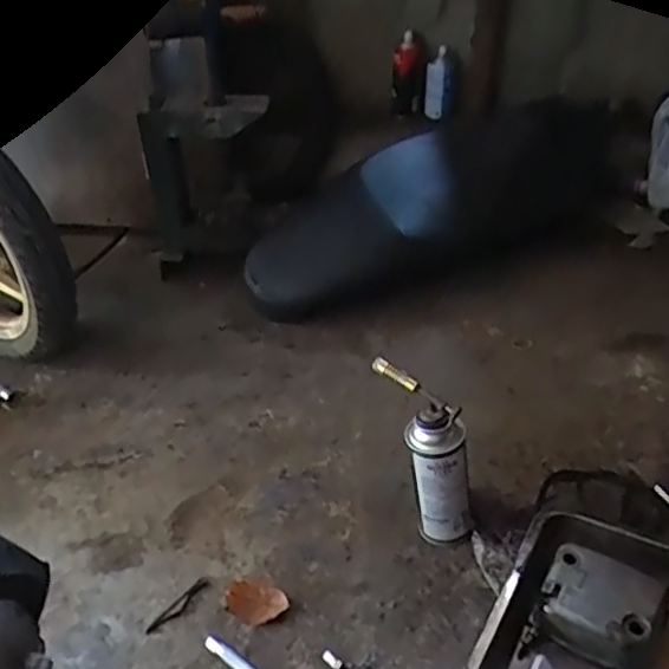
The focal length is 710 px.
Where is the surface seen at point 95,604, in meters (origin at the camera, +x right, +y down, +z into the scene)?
(-0.286, 0.322, 0.851)

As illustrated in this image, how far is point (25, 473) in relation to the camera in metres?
1.048

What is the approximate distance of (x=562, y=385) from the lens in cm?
116.1

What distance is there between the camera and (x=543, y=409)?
1.017 meters

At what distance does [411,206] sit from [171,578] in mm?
771

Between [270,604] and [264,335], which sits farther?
[264,335]

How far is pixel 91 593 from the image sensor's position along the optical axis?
863mm

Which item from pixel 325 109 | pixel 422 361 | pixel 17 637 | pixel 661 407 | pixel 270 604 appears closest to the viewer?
pixel 17 637

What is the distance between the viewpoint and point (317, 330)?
1321mm

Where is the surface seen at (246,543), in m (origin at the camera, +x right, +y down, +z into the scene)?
(-0.114, 0.270, 0.922)

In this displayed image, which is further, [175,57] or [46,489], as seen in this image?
[175,57]

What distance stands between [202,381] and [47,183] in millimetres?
694

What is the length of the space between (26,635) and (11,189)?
0.744 m

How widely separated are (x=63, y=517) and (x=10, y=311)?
45.4cm

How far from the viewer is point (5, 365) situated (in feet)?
4.092

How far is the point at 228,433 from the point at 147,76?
770 mm

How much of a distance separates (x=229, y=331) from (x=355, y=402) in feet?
1.120

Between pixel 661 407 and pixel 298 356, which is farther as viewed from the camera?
pixel 298 356

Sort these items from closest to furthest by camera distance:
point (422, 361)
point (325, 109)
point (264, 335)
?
point (422, 361) → point (264, 335) → point (325, 109)

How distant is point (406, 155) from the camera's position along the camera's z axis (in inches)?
52.19

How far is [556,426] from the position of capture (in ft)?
3.259

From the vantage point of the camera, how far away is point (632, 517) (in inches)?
34.02

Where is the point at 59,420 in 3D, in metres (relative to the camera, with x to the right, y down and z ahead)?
(-0.439, 0.137, 1.139)
